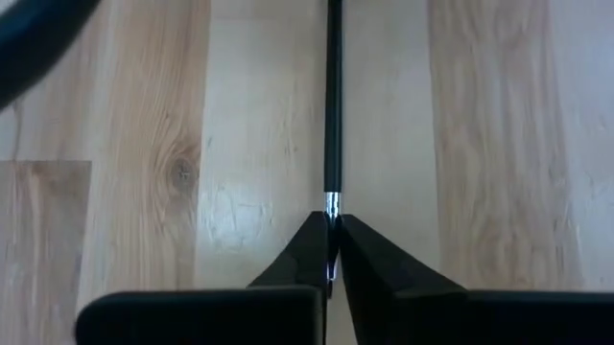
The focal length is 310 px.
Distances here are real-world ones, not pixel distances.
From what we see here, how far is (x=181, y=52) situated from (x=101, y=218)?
2.22 inches

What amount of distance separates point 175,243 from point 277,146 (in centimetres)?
4.2

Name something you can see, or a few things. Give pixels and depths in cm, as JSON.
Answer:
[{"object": "paintbrush", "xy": [333, 106], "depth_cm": 9.1}]

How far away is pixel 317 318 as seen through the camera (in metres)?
0.036

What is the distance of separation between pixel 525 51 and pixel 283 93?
0.071 metres

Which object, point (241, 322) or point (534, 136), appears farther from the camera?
point (534, 136)

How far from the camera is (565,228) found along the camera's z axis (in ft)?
0.265

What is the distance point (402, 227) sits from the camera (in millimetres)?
84

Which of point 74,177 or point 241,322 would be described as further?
point 74,177

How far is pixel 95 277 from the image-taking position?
93 millimetres

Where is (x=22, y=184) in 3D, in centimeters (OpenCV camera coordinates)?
(-9.0, 0.3, 9.6)

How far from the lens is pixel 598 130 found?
8.6 centimetres

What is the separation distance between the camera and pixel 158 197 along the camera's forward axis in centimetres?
9.3

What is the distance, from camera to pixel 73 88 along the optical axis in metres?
0.096

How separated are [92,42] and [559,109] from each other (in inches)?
5.53

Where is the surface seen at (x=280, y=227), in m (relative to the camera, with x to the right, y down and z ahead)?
(-0.008, 0.015, 0.090)

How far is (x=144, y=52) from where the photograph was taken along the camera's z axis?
0.315 ft
